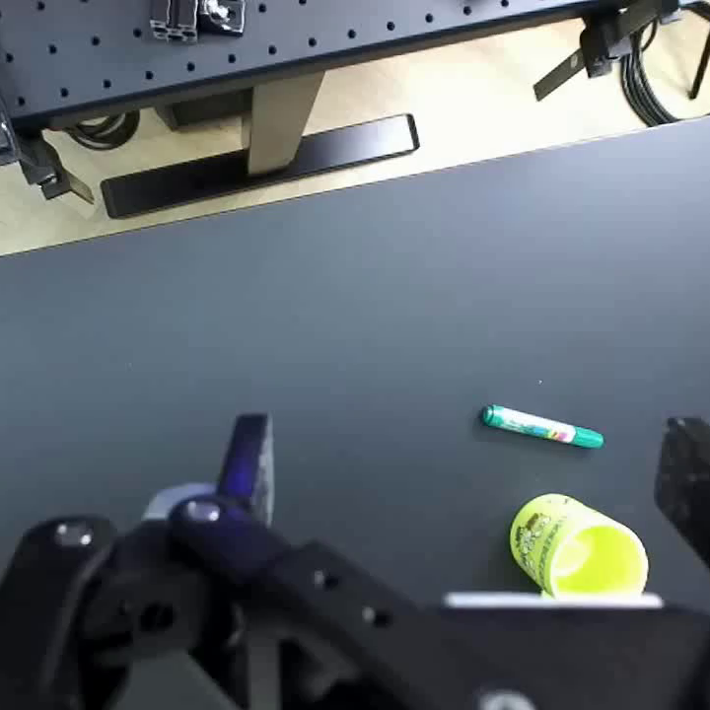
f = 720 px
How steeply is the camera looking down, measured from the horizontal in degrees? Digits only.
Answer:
80
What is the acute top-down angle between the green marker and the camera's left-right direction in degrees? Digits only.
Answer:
15
